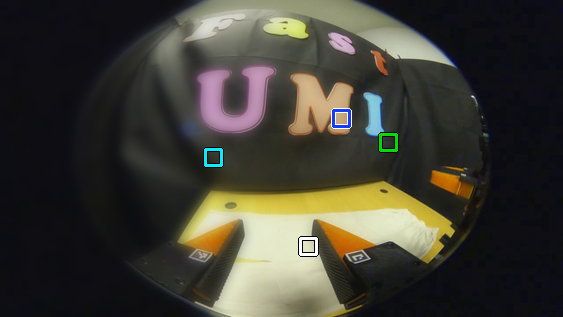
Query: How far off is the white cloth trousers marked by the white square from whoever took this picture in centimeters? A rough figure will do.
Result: 31
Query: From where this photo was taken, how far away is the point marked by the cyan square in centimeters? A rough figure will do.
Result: 55
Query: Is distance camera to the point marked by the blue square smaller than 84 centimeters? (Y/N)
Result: Y
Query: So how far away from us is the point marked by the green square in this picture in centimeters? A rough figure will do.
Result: 61
